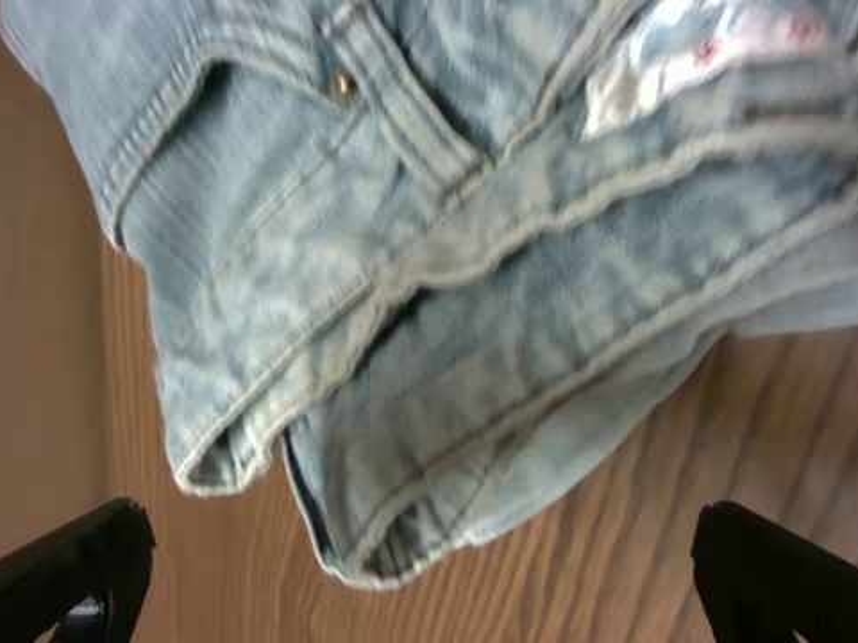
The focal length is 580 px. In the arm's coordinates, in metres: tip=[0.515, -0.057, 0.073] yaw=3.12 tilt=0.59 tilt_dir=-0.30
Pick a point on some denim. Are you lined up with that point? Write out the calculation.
Denim: at (449, 277)
Going straight down, the gripper lands at: (586, 376)
Gap right in the image ≈ -0.011 m
Gap up in the image ≈ 0.037 m
Image right, in the arm's axes = (cos(yaw), sin(yaw)) = (cos(3.12), sin(3.12)) = (-1.000, 0.022)
Image up, in the arm's axes = (-sin(yaw), cos(yaw)) = (-0.022, -1.000)
Move = gap right × image right + gap up × image up = -0.011 × (-1.000, 0.022) + 0.037 × (-0.022, -1.000) = (0.010, -0.037) m
Target = tip + move = (0.515, -0.057) + (0.010, -0.037) = (0.525, -0.094) m
Distance to move = √(0.010² + (-0.037)²) = 0.038 m
Lined up (within 0.02 m)? 0.038 ≥ 0.02, so no
